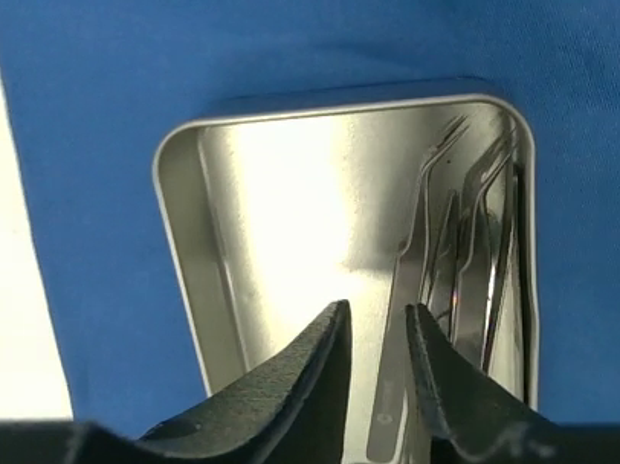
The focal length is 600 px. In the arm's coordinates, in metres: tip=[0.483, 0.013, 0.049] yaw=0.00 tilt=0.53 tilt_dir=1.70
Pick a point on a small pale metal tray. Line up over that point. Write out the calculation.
Small pale metal tray: at (289, 199)
Spot straight below the gripper: (390, 270)
Gap right in the image ≈ -0.029 m
Gap up in the image ≈ 0.021 m
Image right, in the arm's axes = (cos(yaw), sin(yaw)) = (cos(0.00), sin(0.00)) = (1.000, 0.000)
Image up, in the arm's axes = (-sin(yaw), cos(yaw)) = (0.000, 1.000)
Move = gap right · image right + gap up · image up = -0.029 · (1.000, 0.000) + 0.021 · (0.000, 1.000) = (-0.029, 0.021) m
New position = tip + move = (0.483, 0.013) + (-0.029, 0.021) = (0.454, 0.034) m
Length of the move = √((-0.029)² + 0.021²) = 0.036 m
Lined up before moving (within 0.02 m)? 0.036 ≥ 0.02, so no
